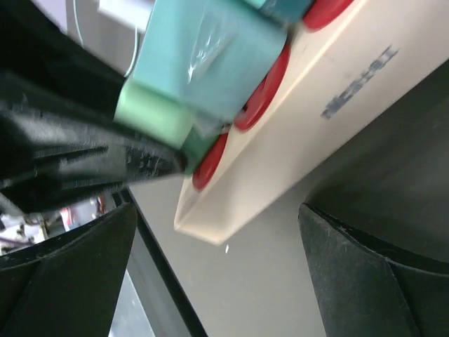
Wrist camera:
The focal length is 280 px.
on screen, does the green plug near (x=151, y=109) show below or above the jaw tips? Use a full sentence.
In the camera image, the green plug near (x=151, y=109) is above the jaw tips.
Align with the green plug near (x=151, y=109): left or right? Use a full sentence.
With the gripper as reference, the green plug near (x=151, y=109) sits to the left.
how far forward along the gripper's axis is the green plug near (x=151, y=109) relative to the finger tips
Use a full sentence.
Measured along the approach axis, the fingertips are short of the green plug near (x=151, y=109) by 13 millimeters.
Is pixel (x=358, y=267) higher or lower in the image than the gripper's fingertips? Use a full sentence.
Pixel (x=358, y=267) is lower in the image.
